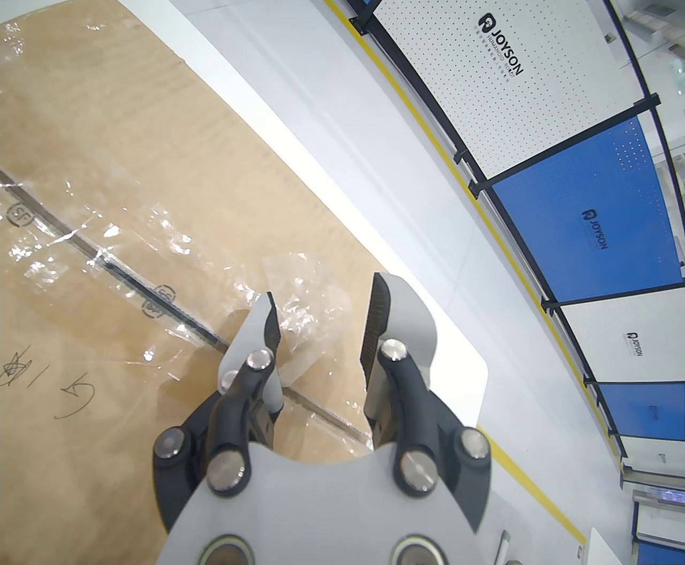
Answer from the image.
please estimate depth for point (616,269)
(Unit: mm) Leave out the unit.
2011
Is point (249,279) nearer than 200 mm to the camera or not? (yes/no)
yes
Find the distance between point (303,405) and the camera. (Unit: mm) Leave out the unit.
150
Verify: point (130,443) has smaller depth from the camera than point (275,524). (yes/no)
no
